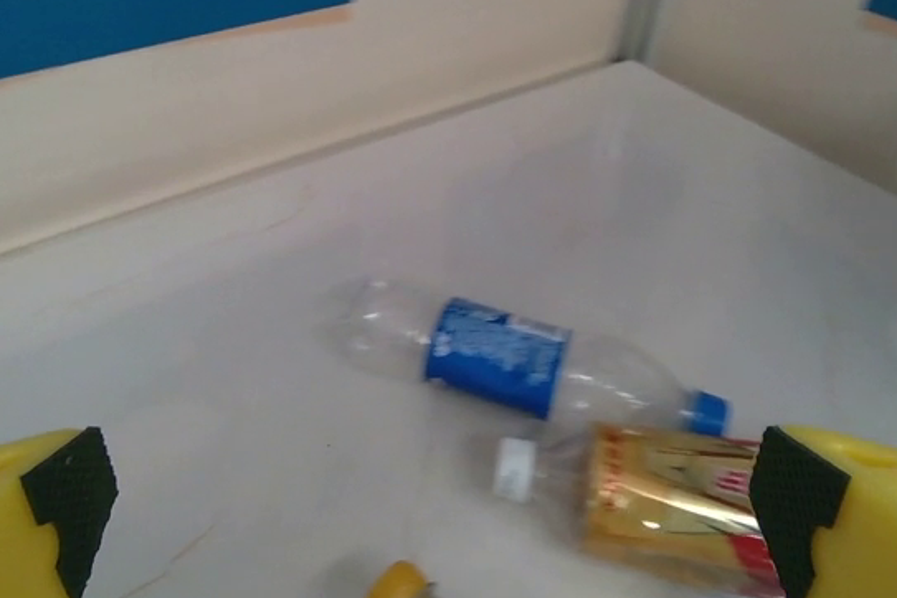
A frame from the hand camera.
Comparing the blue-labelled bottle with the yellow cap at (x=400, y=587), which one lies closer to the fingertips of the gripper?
The yellow cap.
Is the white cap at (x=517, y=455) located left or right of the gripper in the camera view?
Right.
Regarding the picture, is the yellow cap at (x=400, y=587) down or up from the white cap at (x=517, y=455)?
Down.
